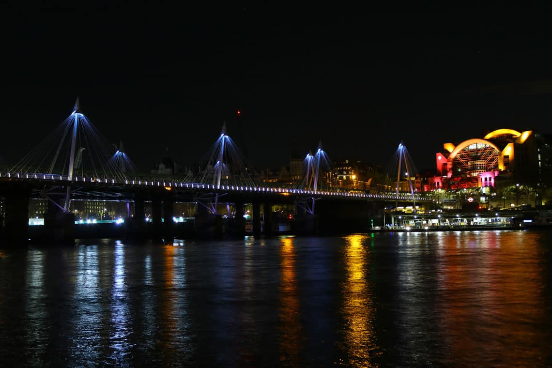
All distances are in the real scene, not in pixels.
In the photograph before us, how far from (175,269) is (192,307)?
17340mm

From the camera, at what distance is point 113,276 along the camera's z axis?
33188mm

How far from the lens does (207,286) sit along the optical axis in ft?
90.4

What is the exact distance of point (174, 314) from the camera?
1927cm

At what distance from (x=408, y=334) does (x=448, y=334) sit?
1024 mm

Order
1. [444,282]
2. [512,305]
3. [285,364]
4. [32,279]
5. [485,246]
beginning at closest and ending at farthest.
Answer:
[285,364], [512,305], [444,282], [32,279], [485,246]

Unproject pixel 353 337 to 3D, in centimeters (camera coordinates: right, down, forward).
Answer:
(200, 398, 1508)

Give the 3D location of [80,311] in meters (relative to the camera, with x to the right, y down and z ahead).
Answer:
(-6.79, 4.44, 20.25)

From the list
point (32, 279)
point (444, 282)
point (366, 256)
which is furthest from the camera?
point (366, 256)

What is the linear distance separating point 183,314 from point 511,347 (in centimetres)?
1030

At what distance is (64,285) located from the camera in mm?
28484

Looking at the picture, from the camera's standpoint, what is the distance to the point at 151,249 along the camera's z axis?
65.4 metres

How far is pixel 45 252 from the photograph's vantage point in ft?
205

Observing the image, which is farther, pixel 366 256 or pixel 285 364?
pixel 366 256

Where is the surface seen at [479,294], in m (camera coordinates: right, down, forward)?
(7.87, 4.26, 22.50)

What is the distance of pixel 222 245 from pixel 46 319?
5793 centimetres

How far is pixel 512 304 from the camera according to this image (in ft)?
64.7

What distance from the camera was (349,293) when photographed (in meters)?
23.6

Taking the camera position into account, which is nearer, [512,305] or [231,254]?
[512,305]

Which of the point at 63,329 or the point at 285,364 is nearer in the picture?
the point at 285,364

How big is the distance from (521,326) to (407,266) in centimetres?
2067

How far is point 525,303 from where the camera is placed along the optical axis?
1989cm

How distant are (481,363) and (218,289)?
15405 millimetres
